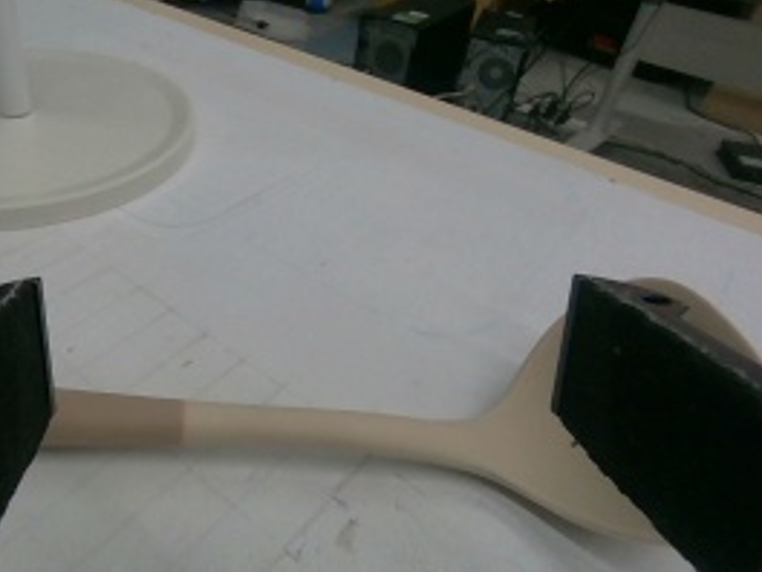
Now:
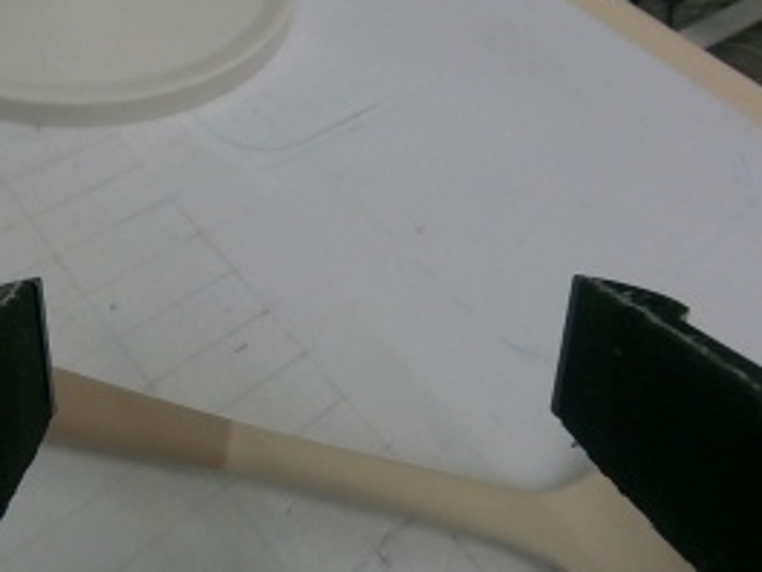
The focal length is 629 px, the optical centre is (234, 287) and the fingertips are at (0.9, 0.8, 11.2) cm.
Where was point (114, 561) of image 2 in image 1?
[94, 539]
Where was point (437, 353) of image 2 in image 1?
[356, 345]
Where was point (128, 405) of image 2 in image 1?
[98, 404]
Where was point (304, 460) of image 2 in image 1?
[255, 428]
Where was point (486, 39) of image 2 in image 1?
[352, 135]
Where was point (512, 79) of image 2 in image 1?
[378, 158]
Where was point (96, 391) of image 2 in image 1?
[75, 397]
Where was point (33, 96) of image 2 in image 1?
out of view
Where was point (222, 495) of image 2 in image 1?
[187, 474]
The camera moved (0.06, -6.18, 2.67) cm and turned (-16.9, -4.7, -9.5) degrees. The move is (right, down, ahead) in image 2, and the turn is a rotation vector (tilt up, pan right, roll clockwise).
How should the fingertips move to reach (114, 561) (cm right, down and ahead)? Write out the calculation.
Same point in image 1: (94, 539)
Lens distortion: small
Corrected for the turn = (94, 539) rotated by (16.9, 4.7, 9.5) degrees = (133, 320)
Disparity in y = 320 − 561 = -241 px
Pixels from centre = 320 − 287 = 33 px
Depth = (focal length × move down − pixels from centre × move ahead) / disparity = (629 × (-6.18) − 33 × 2.67) / (-241) = (-3887.22 − 88.11) / (-241) = -3975.33 / (-241) = 16.5 cm
Right of the camera = (x − centre x) × depth / focal length = (114 − 234) × 16.5 / 629 = -3.1 cm
Down from the camera = (y − centre y) × depth / focal length = (561 − 287) × 16.5 / 629 = 7.2 cm
Offset = (right, down, depth) − fingertips = (-3.1, 7.2, 16.5) − (0.9, 0.8, 11.2) = (-4.0, 6.4, 5.3) cm
Between the fingers? no
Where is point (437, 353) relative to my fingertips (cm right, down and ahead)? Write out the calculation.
Same point in image 1: (356, 345)
Lens distortion: small
Corrected for the turn = (356, 345) rotated by (16.9, 4.7, 9.5) degrees = (416, 182)
Disparity in y = 182 − 353 = -171 px
Pixels from centre = 182 − 287 = -105 px
Depth = (focal length × move down − pixels from centre × move ahead) / disparity = (629 × (-6.18) − (-105) × 2.67) / (-171) = (-3887.22 − (-280.35)) / (-171) = -3606.87 / (-171) = 21.1 cm
Right of the camera = (x − centre x) × depth / focal length = (437 − 234) × 21.1 / 629 = 6.8 cm
Down from the camera = (y − centre y) × depth / focal length = (353 − 287) × 21.1 / 629 = 2.2 cm
Offset = (right, down, depth) − fingertips = (6.8, 2.2, 21.1) − (0.9, 0.8, 11.2) = (5.9, 1.4, 9.9) cm
Between the fingers? no
